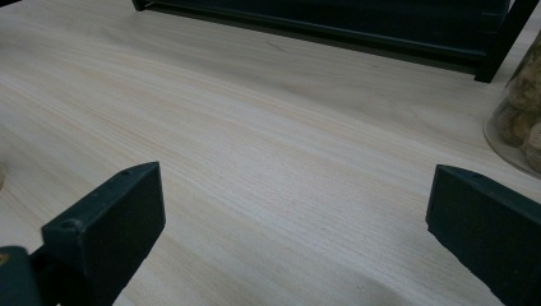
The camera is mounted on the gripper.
The distance from the camera to the spot at (387, 204) is fourteen centimetres.
The spot at (308, 268) is at a depth of twelve centimetres.
The distance between the lens and the spot at (467, 258) is seven centimetres.
The camera is separated from the spot at (239, 130) by eighteen centimetres.
Of the spot at (516, 292) and the spot at (42, 38), the one with the larger depth is the spot at (42, 38).
The estimated depth of the spot at (518, 181) from the camera is fourteen centimetres.
